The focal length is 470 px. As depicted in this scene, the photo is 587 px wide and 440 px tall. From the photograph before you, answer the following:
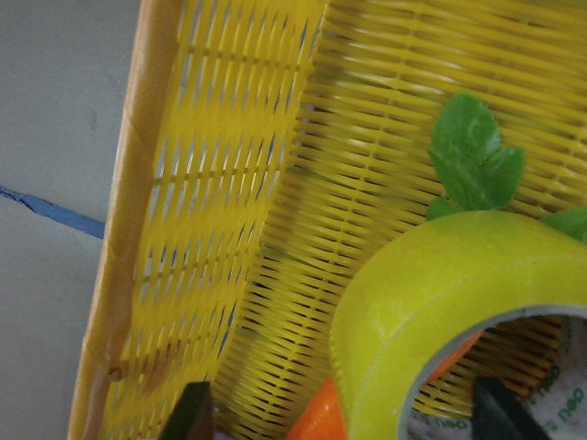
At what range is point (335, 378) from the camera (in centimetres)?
17.0

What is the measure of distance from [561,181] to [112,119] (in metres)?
0.202

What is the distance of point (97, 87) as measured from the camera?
232 mm

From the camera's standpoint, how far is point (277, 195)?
20.8cm

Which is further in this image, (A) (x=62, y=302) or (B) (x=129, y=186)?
(A) (x=62, y=302)

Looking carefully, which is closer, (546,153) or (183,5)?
(183,5)

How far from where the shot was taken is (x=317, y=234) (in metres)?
0.209

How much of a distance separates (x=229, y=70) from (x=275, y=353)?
0.449 ft

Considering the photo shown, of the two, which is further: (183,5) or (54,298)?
(54,298)

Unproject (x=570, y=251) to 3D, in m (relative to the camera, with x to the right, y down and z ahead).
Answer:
(0.079, 0.009, 0.130)

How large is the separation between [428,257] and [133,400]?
0.144 metres

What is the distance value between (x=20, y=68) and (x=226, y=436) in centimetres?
21.8

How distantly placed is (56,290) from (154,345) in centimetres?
11.3

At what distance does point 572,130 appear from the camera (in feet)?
0.545

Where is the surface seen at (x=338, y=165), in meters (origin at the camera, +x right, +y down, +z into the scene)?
(0.019, -0.023, 0.196)

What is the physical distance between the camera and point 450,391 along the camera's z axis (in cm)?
20.6

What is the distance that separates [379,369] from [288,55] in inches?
4.63

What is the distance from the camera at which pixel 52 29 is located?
0.758 ft

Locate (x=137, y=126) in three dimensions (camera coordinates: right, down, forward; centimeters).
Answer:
(-4.9, -2.9, 14.9)

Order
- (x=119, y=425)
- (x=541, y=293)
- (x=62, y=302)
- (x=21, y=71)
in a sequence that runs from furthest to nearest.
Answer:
1. (x=62, y=302)
2. (x=21, y=71)
3. (x=119, y=425)
4. (x=541, y=293)

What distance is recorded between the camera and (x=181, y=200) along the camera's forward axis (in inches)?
6.79

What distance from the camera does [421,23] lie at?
172mm

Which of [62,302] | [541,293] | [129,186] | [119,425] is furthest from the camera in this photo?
[62,302]
